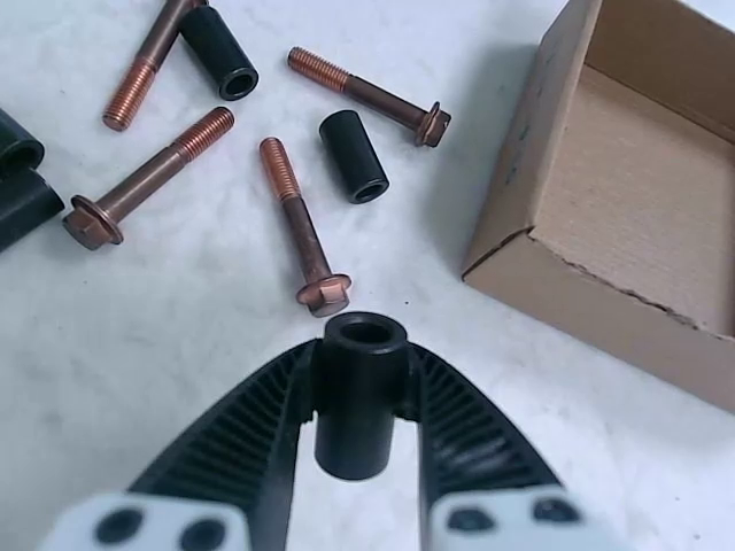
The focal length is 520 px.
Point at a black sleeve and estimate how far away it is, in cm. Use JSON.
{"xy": [358, 414], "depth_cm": 12.0}
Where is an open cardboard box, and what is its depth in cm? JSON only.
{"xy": [523, 219], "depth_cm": 16.9}
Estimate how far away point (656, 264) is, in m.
0.242
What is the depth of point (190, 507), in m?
0.075
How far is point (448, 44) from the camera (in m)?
0.258
